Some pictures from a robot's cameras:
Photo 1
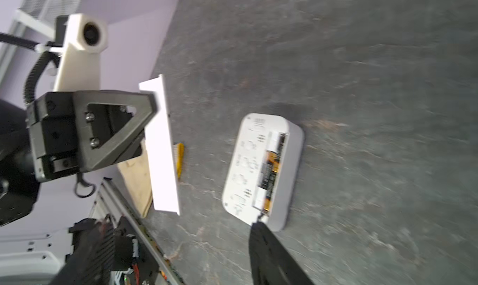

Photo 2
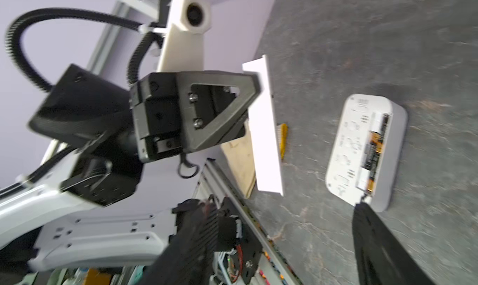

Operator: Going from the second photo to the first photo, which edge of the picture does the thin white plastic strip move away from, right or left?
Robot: right
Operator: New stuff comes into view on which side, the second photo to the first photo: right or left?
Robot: right
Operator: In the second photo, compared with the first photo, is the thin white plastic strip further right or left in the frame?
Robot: right
